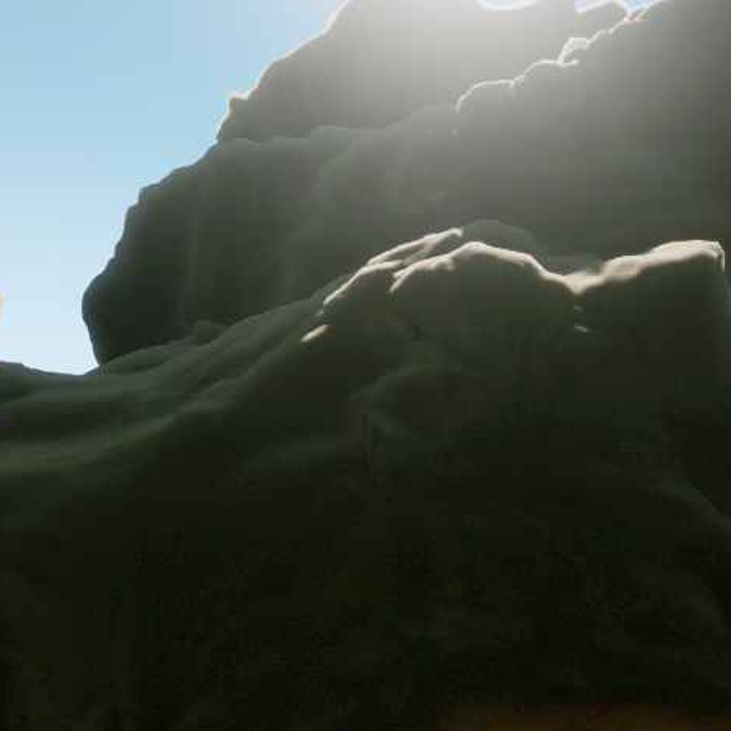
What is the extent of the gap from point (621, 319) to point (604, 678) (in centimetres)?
616

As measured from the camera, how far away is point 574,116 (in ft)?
56.7

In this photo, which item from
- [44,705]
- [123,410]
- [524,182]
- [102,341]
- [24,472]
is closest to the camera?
[24,472]

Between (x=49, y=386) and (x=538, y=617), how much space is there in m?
15.2

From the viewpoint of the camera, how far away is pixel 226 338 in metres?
15.4

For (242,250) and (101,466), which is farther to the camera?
(242,250)

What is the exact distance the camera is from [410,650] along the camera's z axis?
8.99 meters

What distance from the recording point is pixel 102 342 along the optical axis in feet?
104

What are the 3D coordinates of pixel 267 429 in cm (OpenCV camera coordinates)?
(-195, 123, 1035)

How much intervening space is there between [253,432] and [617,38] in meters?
18.3

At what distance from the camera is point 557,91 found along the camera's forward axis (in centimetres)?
1729

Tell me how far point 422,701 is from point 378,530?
2.94 m

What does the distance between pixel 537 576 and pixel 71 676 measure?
8397 millimetres

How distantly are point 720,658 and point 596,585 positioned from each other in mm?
2100

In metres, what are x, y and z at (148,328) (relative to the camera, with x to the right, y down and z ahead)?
(-13.25, -2.41, 31.28)

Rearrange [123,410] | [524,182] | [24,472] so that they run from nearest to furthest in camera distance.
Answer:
[24,472]
[123,410]
[524,182]

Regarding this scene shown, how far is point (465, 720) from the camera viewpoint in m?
9.37

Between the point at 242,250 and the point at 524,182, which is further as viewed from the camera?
the point at 242,250

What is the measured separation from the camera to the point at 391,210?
21.7 m

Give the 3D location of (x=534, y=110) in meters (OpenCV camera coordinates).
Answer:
(6.26, -9.47, 17.61)

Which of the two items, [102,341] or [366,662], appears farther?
[102,341]

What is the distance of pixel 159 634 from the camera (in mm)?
8798

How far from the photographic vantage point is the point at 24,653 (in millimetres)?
11617
